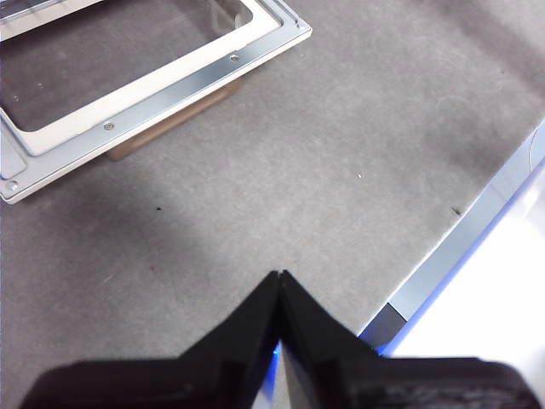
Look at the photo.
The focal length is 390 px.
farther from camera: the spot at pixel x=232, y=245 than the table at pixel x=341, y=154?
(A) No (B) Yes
A

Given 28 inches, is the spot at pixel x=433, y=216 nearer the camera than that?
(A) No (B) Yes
B

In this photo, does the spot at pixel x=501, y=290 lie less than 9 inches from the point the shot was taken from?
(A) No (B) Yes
A

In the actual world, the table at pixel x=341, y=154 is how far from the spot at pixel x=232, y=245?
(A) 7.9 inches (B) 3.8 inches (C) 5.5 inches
C

